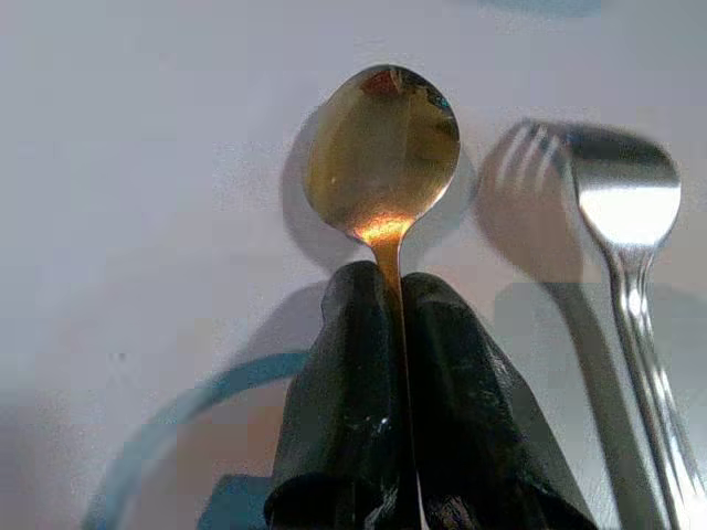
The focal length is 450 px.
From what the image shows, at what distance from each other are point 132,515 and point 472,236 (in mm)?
104

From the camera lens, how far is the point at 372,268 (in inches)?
3.97

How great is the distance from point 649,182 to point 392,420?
0.324 ft

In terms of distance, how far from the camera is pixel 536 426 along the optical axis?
0.063m

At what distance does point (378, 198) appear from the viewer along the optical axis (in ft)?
0.361

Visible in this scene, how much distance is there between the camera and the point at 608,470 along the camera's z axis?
9.9 cm

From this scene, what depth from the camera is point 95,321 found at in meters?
0.110

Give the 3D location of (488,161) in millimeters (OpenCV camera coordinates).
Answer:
(40, -29, 132)

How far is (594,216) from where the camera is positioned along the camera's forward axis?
0.115 m

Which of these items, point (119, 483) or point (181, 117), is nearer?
point (119, 483)

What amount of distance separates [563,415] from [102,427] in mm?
107

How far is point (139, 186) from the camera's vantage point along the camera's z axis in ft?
0.413

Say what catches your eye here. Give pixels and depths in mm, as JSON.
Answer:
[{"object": "gold spoon", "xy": [381, 166], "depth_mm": 111}, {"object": "silver fork", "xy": [624, 254], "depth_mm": 111}]

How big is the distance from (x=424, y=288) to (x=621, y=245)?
0.188 feet

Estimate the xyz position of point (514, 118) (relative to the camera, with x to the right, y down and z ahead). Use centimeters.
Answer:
(4.9, -4.4, 13.8)

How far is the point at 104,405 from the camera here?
10.3 cm
